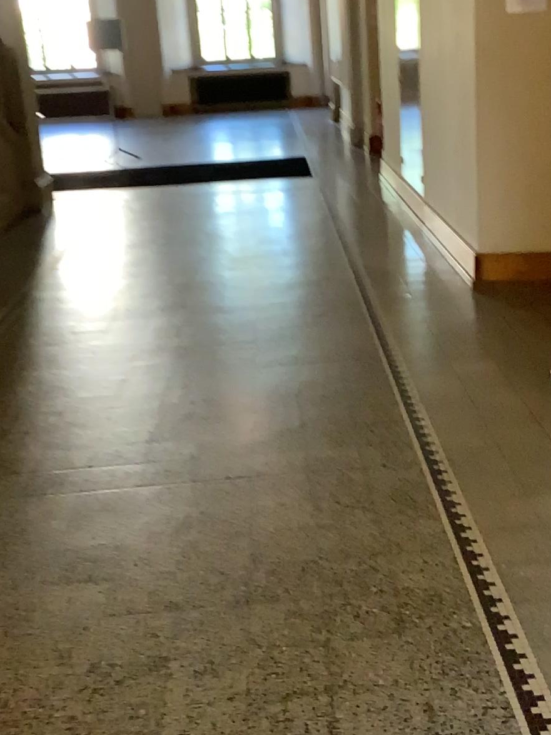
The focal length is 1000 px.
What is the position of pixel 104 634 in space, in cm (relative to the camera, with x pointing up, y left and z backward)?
(-70, 45, -271)

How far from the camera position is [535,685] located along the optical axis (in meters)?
2.35

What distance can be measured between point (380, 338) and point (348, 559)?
2.07 meters

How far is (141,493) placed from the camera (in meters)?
3.50

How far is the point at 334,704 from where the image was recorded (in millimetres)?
2353

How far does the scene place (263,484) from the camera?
11.5 feet

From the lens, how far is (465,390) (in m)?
4.18

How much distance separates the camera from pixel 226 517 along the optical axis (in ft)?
10.8

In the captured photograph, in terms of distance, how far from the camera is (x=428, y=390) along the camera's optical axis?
4.21 meters

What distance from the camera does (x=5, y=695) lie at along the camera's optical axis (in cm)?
250

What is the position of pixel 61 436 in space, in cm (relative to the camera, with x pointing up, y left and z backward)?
(-27, 84, -403)

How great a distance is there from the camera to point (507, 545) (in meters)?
2.97

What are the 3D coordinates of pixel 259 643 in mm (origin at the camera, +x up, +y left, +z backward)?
(-705, 41, -2617)
